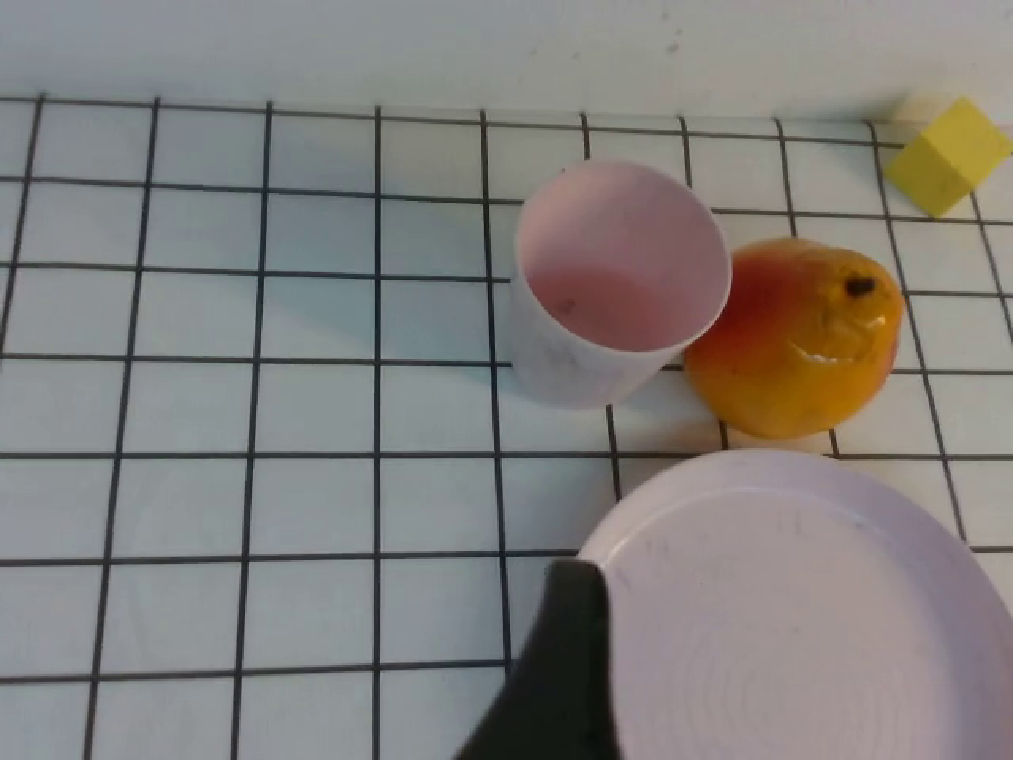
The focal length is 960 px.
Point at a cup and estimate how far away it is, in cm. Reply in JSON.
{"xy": [621, 281], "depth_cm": 42.0}
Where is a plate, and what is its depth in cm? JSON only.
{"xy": [803, 618], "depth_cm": 39.1}
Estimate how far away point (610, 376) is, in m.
0.36
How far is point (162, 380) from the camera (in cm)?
39.7
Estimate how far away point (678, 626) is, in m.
0.38
